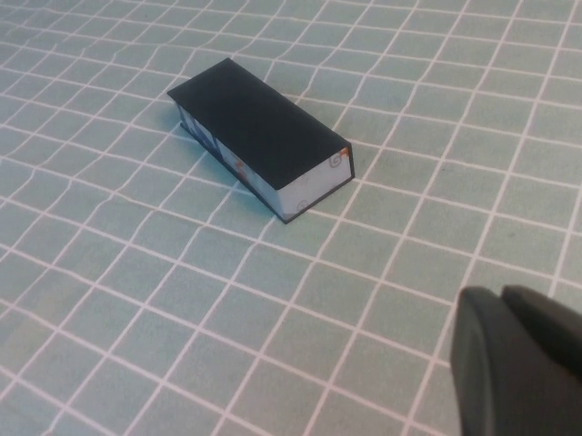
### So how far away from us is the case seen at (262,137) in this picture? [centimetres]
Approx. 43.0 cm

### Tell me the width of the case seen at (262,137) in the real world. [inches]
Approx. 3.0 in

